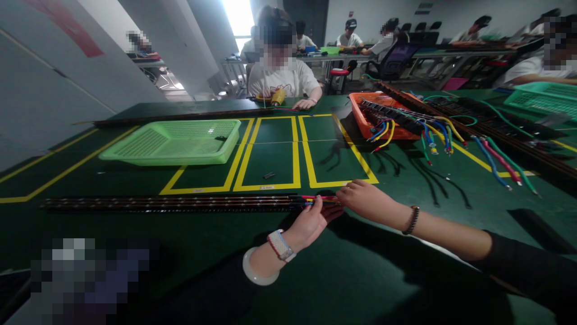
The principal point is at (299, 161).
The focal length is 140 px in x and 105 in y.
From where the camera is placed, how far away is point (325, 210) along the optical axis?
0.334 m

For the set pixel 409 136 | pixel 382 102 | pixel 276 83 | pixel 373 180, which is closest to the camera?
pixel 373 180

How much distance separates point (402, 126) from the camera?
0.414 m

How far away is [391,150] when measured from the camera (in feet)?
1.696

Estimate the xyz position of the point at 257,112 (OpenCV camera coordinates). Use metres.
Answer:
(-0.218, -0.342, 0.739)

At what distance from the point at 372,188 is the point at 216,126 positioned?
61.2 centimetres

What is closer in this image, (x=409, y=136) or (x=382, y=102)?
(x=409, y=136)

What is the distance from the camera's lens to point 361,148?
52.6 cm

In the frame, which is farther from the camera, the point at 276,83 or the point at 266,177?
the point at 276,83

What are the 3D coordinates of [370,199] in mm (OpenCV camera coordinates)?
(133, 90, 262)

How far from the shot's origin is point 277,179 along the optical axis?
0.427 meters

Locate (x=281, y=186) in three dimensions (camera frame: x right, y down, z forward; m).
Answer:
(-0.048, 0.091, 0.407)

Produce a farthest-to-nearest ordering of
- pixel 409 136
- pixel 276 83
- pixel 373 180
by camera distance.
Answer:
pixel 276 83
pixel 409 136
pixel 373 180

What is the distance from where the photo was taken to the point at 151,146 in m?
0.533

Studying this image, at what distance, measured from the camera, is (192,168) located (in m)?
0.466

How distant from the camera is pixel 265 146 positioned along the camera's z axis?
0.550 metres

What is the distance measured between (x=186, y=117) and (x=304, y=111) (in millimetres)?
611

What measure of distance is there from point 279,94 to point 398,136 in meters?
0.684

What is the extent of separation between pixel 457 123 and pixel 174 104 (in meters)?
1.350

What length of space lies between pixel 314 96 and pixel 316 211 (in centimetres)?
83.0

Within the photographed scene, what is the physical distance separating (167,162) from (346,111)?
2.750ft

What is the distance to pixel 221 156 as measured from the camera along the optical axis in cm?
43.9

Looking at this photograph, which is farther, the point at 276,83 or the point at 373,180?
the point at 276,83
